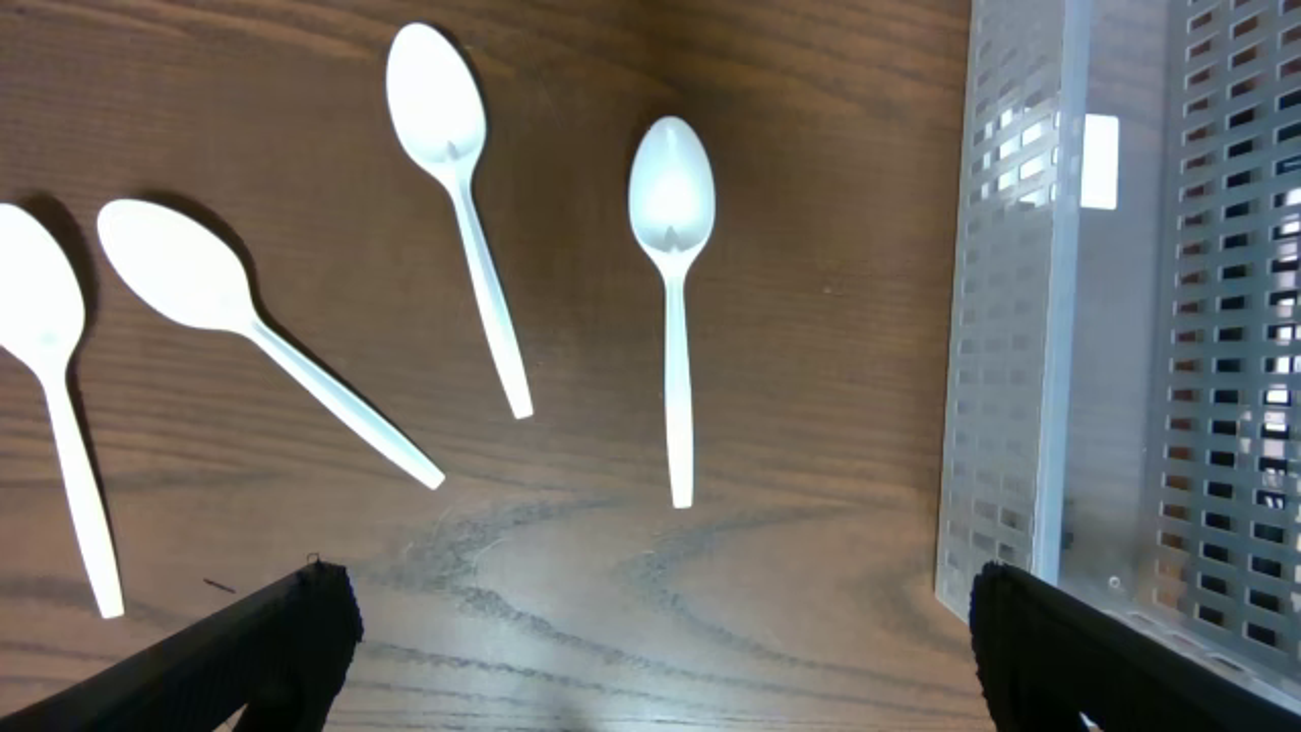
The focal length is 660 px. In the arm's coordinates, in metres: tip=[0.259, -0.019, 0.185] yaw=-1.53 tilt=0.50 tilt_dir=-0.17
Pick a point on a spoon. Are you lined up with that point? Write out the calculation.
Spoon: pixel (177, 265)
Going straight down, the gripper lands at: (600, 459)
Gap right in the image ≈ -0.175 m
Gap up in the image ≈ 0.079 m
Image right, in the arm's axes = (cos(yaw), sin(yaw)) = (cos(-1.53), sin(-1.53)) = (0.041, -0.999)
Image up, in the arm's axes = (-sin(yaw), cos(yaw)) = (0.999, 0.041)
Move = gap right · image right + gap up · image up = -0.175 · (0.041, -0.999) + 0.079 · (0.999, 0.041) = (0.072, 0.178) m
Goal = tip + move = (0.259, -0.019) + (0.072, 0.178) = (0.331, 0.159) m
Distance to move = √(0.072² + 0.178²) = 0.192 m
Lined up (within 0.02 m)? 0.192 ≥ 0.02, so no
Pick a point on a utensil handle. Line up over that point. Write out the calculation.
Utensil handle: pixel (354, 413)
Going straight down, the gripper lands at: (600, 459)
Gap right in the image ≈ -0.104 m
Gap up in the image ≈ 0.019 m
Image right, in the arm's axes = (cos(yaw), sin(yaw)) = (cos(-1.53), sin(-1.53)) = (0.041, -0.999)
Image up, in the arm's axes = (-sin(yaw), cos(yaw)) = (0.999, 0.041)
Move = gap right · image right + gap up · image up = -0.104 · (0.041, -0.999) + 0.019 · (0.999, 0.041) = (0.015, 0.105) m
Goal = tip + move = (0.259, -0.019) + (0.015, 0.105) = (0.274, 0.086) m
Distance to move = √(0.015² + 0.105²) = 0.106 m
Lined up before the move (within 0.02 m)? 0.106 ≥ 0.02, so no
